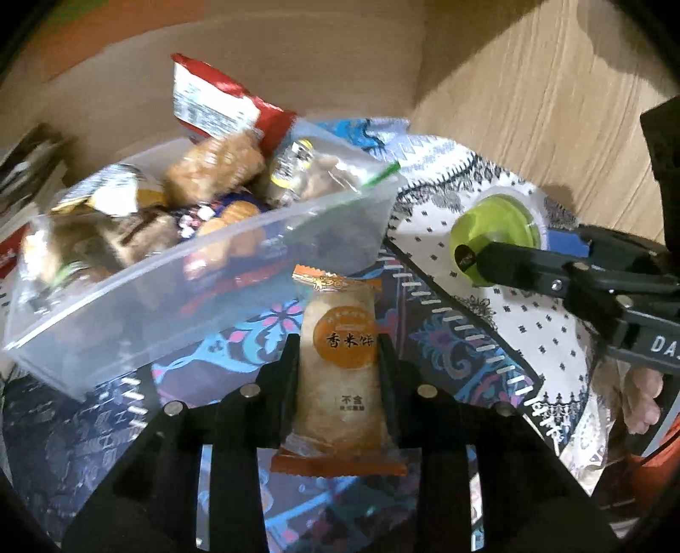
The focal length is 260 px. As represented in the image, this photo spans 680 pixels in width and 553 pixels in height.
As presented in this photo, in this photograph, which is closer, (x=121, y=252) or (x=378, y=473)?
(x=378, y=473)

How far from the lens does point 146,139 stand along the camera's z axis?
0.21 meters

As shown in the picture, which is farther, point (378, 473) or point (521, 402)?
point (521, 402)

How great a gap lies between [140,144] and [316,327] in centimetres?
30.3

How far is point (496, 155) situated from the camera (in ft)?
0.89

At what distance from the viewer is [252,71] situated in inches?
8.79

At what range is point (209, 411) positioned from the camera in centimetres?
7.0

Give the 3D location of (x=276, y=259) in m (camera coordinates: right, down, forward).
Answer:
(-0.033, -0.008, 0.130)

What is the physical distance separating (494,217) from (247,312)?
14.7 centimetres

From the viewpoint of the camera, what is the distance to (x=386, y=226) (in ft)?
0.56

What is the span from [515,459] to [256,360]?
0.13 m

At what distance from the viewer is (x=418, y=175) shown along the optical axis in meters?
0.30

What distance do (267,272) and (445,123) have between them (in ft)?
1.16

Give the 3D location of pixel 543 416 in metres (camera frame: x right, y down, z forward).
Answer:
(0.127, 0.088, 0.108)

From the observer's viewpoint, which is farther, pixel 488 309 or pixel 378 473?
pixel 488 309

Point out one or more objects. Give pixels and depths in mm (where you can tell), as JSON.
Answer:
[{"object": "clear bin", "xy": [178, 298]}, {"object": "rice cracker packet", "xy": [340, 374], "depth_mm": 98}]

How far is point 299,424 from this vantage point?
0.08m

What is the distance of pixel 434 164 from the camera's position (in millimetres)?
314
